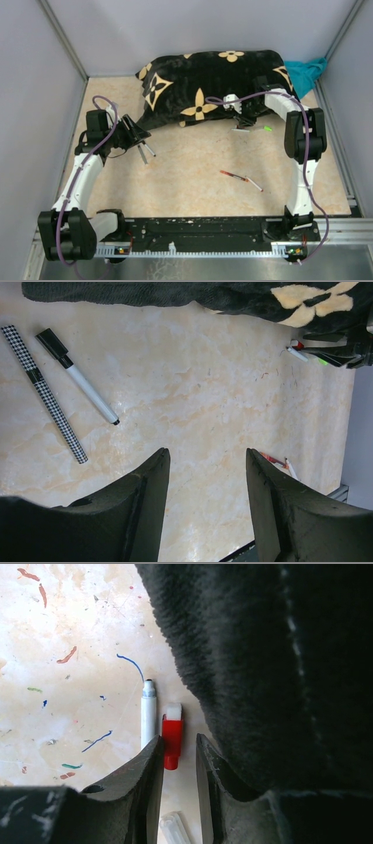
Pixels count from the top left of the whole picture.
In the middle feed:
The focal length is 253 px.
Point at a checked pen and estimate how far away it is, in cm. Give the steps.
Pixel: (44, 392)
Edges: (6, 326), (85, 461)
Size in the image = √((85 − 6)² + (461 − 326)²) = 156 px
Physical size ≈ 12.9 cm
Depth = focal length × physical size ÷ size in the image = 253 × 12.9 ÷ 156 = 20.9 cm
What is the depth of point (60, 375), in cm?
22.5
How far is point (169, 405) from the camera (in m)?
0.31
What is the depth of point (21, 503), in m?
0.04
